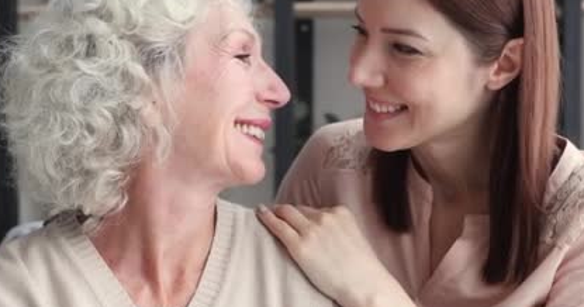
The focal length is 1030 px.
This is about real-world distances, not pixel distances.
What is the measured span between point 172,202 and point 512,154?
497 mm

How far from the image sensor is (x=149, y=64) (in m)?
1.29

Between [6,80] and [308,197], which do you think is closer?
[6,80]

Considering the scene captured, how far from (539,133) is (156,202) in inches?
21.6

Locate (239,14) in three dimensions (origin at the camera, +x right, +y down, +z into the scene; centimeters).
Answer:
(-7, -18, 136)

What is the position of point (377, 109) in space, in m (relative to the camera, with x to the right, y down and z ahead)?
(0.12, -0.06, 1.48)

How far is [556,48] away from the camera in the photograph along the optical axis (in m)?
1.47

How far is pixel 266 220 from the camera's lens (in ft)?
4.68

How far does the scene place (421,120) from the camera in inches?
56.4

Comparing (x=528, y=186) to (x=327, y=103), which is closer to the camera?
(x=528, y=186)

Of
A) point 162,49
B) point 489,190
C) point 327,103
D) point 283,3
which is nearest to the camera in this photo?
point 162,49

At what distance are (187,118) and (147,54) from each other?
95 mm

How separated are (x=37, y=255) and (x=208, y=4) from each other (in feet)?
1.28

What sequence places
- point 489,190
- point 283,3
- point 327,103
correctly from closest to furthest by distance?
point 489,190, point 283,3, point 327,103

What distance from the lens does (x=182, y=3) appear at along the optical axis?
1294mm

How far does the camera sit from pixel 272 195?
3287 mm

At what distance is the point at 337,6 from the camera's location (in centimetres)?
279

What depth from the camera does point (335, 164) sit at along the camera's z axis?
166cm

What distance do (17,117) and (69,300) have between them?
24 cm

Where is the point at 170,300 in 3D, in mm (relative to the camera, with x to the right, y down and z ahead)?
(-158, 192, 1355)

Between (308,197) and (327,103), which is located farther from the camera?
(327,103)

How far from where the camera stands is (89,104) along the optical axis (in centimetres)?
127

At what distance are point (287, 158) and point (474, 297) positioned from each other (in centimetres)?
131
